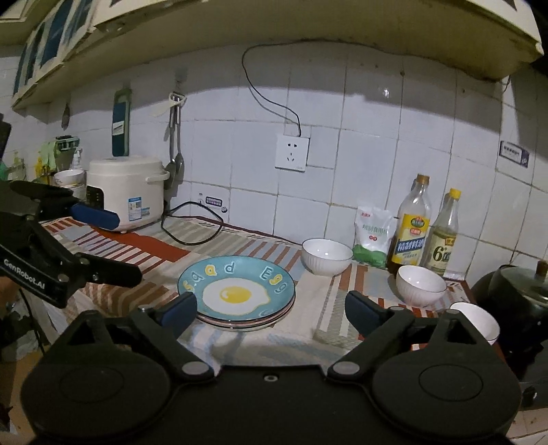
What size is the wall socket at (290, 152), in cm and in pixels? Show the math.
Physical size ≈ 9.0 cm
Opposite edges: (289, 169), (293, 136)
Size in the image = √((293 − 289)² + (169 − 136)²) = 33 px
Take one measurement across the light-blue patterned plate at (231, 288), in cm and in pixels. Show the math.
Physical size ≈ 19.7 cm
Opposite edges: (178, 288), (294, 288)
Size in the image = 294 − 178 = 116 px
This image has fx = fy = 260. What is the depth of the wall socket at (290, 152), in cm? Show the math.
Distance = focal length × physical size ÷ size in the image = 260 × 9.0 ÷ 33 = 70.9 cm
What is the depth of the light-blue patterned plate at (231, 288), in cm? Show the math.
Distance = focal length × physical size ÷ size in the image = 260 × 19.7 ÷ 116 = 44.2 cm
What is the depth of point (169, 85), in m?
0.715
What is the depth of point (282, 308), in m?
0.375
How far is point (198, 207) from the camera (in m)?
0.825
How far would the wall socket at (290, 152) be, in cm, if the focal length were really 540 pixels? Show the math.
Distance = focal length × physical size ÷ size in the image = 540 × 9.0 ÷ 33 = 147.3 cm
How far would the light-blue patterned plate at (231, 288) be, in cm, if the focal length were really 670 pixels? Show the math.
Distance = focal length × physical size ÷ size in the image = 670 × 19.7 ÷ 116 = 113.8 cm
